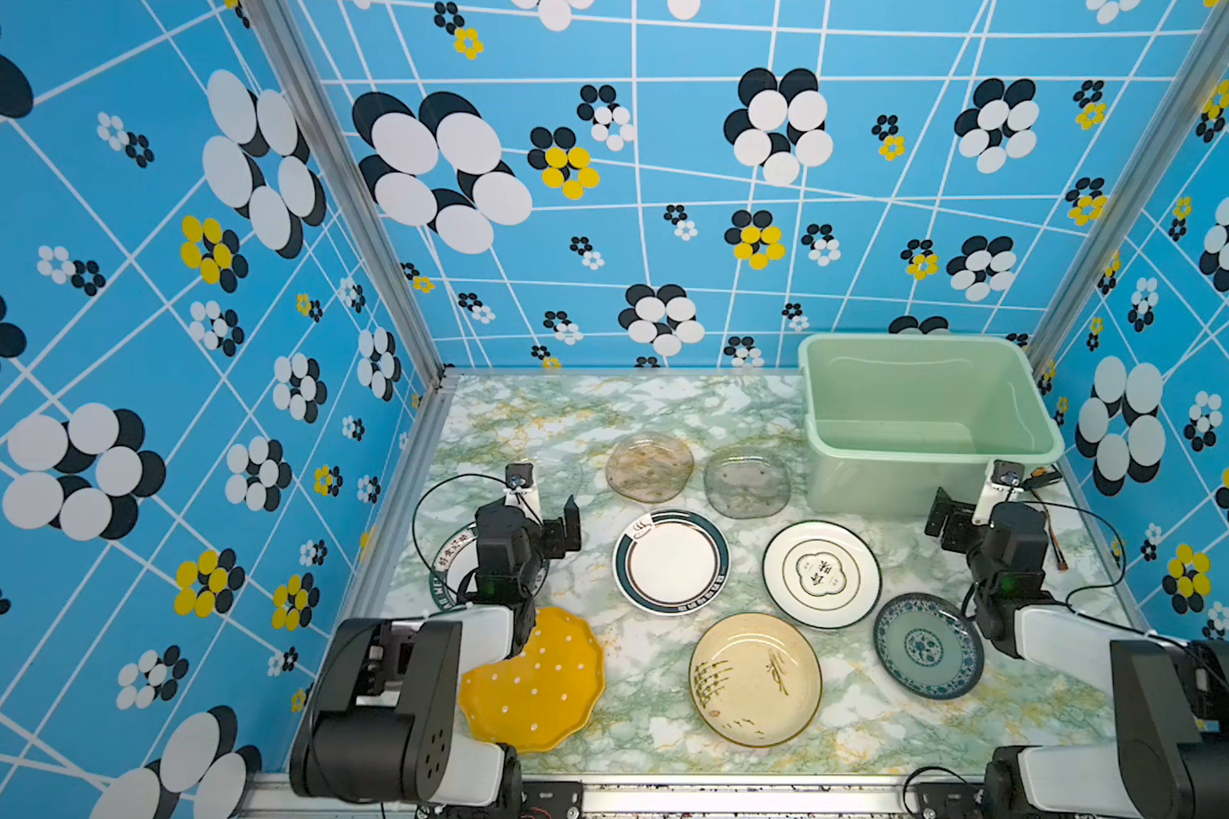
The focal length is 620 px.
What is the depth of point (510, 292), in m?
1.134
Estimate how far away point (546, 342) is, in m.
1.228
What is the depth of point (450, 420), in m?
1.158
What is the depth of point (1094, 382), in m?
1.074
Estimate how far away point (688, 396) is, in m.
1.194
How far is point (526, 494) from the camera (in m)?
0.806
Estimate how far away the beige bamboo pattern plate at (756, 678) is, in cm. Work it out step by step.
Endpoints: (689, 678), (822, 678)
Real size ≈ 17.9 cm
Size in pixels = 822 - 689 = 133 px
Distance from the camera = focal length · real size / size in pixels = 620 · 17.9 / 133 = 83.4 cm
